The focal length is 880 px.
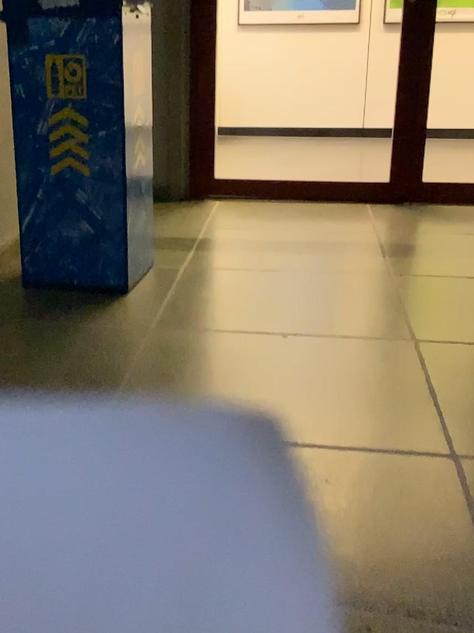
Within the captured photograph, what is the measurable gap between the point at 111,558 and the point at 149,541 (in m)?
0.07

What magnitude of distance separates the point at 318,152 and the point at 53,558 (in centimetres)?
317

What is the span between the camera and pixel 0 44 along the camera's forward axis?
304 centimetres

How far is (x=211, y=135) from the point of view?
14.1 feet

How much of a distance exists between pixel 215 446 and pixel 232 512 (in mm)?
215

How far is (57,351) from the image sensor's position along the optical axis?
2351 mm

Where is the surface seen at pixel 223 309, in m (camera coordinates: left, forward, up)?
(0.04, 2.70, 0.02)

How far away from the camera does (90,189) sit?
8.95 feet

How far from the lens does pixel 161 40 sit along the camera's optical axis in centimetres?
417

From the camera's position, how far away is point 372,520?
1606 millimetres

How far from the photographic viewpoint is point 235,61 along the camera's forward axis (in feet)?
13.9

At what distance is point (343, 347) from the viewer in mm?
2401

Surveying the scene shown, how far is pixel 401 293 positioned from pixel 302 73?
179 cm

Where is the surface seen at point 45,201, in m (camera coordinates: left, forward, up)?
(0.61, 2.76, 0.36)

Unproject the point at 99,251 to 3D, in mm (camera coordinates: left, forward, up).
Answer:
(438, 2784, 206)

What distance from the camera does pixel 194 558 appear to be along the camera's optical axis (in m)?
1.55
